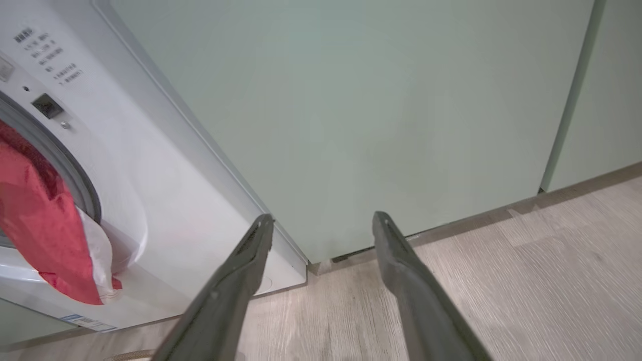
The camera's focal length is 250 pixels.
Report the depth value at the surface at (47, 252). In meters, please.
I'd estimate 0.330 m.
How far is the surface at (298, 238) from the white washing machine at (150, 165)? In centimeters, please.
Approximately 23.1 cm.
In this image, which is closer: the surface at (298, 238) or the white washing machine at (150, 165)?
The white washing machine at (150, 165), by the look of it.
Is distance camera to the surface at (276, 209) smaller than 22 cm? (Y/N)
N
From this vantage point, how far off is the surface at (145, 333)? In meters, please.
About 0.578 m.
